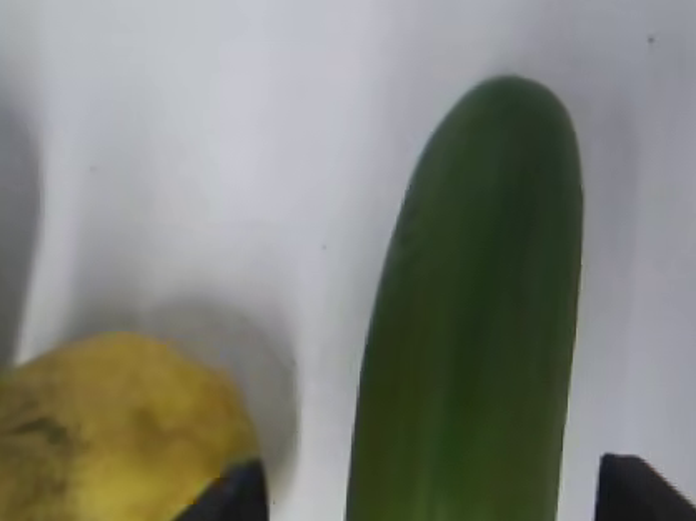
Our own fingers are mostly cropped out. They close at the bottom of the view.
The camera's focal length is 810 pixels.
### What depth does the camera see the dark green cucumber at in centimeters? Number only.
17.1

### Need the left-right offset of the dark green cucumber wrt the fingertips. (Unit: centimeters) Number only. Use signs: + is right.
+0.8

